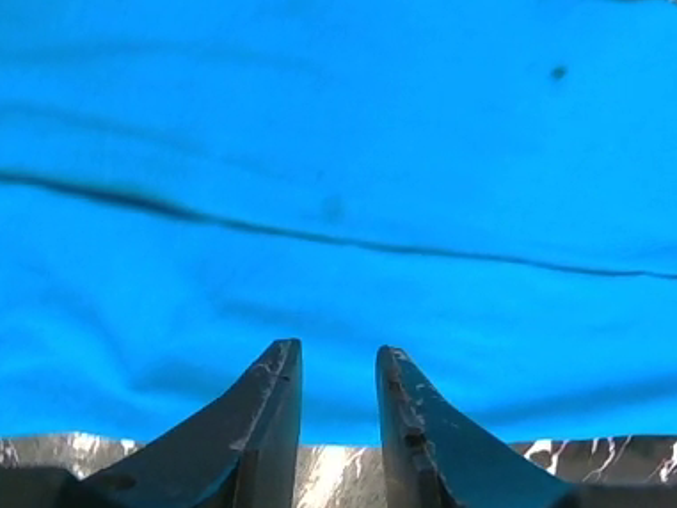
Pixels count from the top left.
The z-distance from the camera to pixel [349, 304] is 0.294 meters.
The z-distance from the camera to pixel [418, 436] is 0.094 meters.
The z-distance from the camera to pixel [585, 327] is 0.343 meters.
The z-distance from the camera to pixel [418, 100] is 0.284 meters.
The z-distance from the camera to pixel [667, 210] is 0.344 meters.
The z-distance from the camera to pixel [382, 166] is 0.286 meters.
